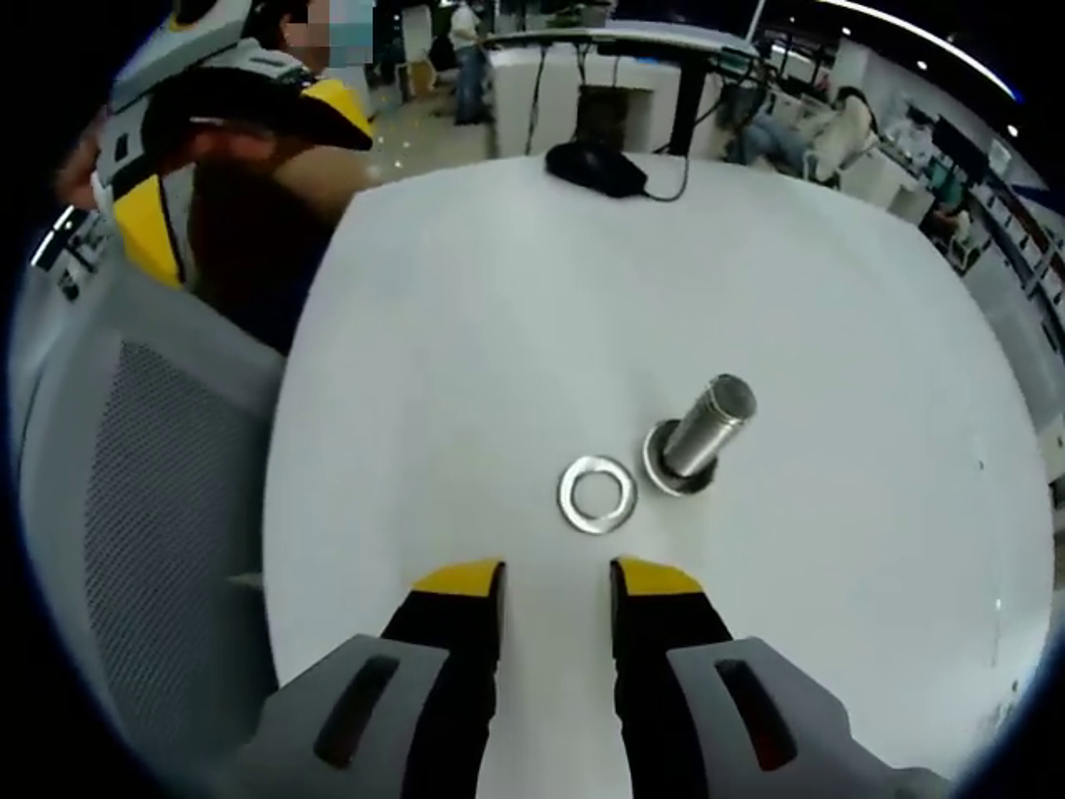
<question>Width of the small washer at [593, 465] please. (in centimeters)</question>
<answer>about 3.6 cm</answer>
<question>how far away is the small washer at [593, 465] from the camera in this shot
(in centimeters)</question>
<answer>about 16.1 cm</answer>
